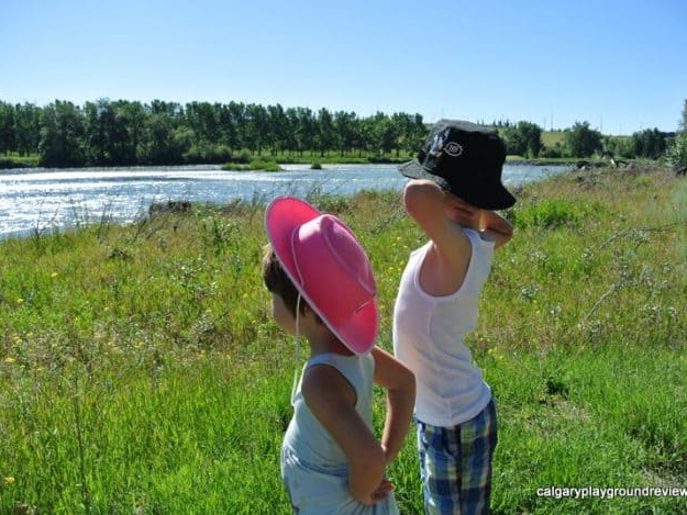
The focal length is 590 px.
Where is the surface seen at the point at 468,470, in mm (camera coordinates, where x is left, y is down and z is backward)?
(-423, 719, -1983)

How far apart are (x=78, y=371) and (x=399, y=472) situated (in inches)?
104

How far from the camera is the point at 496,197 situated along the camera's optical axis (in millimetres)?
1923

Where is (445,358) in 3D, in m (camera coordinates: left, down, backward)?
(-0.34, 0.34, -1.97)

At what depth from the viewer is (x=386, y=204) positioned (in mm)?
14704

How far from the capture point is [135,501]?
8.58 ft

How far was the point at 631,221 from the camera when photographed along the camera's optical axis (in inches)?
404

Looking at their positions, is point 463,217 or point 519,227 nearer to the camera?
point 463,217

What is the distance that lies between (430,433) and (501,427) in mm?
1490

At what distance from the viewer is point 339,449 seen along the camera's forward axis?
4.96 ft

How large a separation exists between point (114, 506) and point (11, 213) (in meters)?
24.2

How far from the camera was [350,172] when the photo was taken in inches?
2537

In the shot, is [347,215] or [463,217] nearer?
[463,217]

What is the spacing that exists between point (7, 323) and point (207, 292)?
2.00 meters

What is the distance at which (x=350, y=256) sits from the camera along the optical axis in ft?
4.88

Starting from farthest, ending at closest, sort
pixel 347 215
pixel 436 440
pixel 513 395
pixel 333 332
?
pixel 347 215 → pixel 513 395 → pixel 436 440 → pixel 333 332

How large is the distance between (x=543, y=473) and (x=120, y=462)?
2096 millimetres

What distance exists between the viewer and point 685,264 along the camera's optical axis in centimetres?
704

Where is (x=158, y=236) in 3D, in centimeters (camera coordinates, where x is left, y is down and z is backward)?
(334, -38, -1074)

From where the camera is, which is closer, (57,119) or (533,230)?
(533,230)

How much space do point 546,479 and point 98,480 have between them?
2.12 meters

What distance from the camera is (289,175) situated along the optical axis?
6598cm

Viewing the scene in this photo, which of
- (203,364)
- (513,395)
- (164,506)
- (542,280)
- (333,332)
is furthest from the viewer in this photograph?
(542,280)
